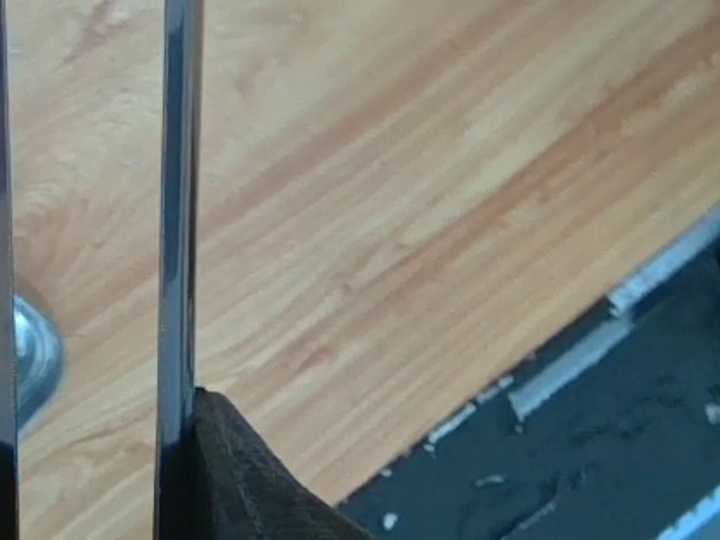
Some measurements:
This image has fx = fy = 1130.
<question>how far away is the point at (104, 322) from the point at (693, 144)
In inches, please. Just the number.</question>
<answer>9.4</answer>
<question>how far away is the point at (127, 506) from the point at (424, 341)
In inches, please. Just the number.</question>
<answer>4.9</answer>
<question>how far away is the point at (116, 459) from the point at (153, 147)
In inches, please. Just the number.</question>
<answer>4.3</answer>
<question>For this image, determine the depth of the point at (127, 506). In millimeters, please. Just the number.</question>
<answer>389</answer>
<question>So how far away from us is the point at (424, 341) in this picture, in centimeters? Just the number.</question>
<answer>43.3</answer>
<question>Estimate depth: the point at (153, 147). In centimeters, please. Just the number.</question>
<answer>35.4</answer>
